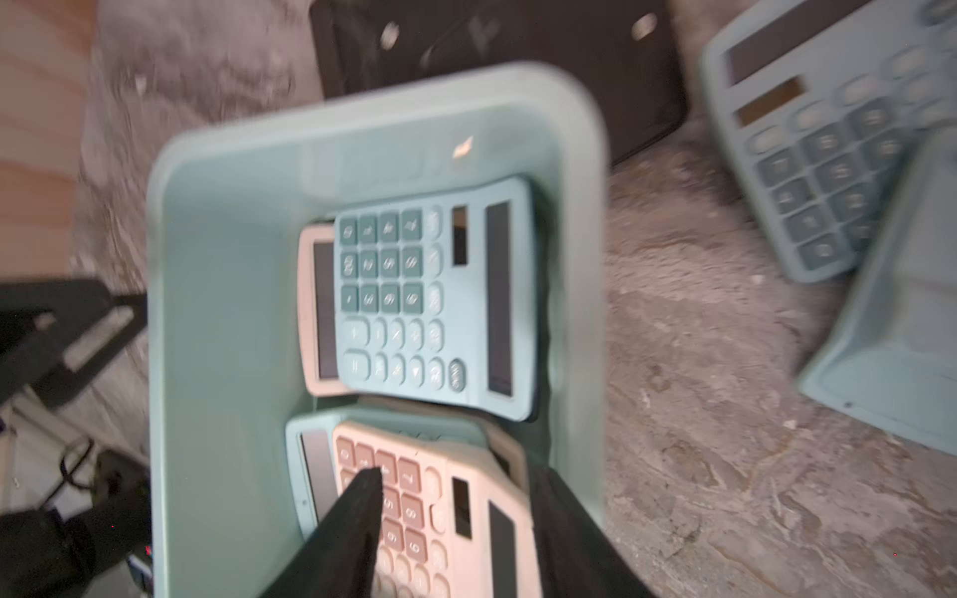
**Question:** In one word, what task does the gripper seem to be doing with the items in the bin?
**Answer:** Sorting

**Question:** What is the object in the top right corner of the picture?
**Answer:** It is a light blue calculator with darker number keys.

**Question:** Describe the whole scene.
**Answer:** A pale green bin holding several blue and pink calculators sits on a grey, stone-patterned surface. Another blue calculator lies to the right, near a pale blue object, and a dark flat object is behind the bin. Dark gripper fingers reach in from the bottom edge, and more dark equipment is visible on the left.

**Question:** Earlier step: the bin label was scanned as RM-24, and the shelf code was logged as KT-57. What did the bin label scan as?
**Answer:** The bin label scanned as RM-24.

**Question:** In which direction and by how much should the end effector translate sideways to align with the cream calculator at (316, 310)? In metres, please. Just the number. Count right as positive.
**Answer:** -0.100

